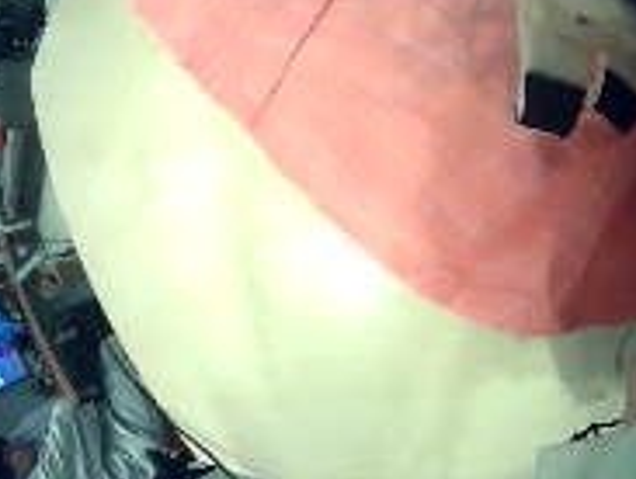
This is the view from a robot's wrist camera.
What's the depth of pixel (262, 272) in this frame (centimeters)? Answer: 15.3
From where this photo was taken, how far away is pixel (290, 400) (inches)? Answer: 6.7
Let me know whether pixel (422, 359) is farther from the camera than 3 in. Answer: Yes
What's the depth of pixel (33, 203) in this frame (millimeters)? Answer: 2182
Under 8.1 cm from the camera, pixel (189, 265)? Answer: No
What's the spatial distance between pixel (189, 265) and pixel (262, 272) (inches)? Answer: 2.6
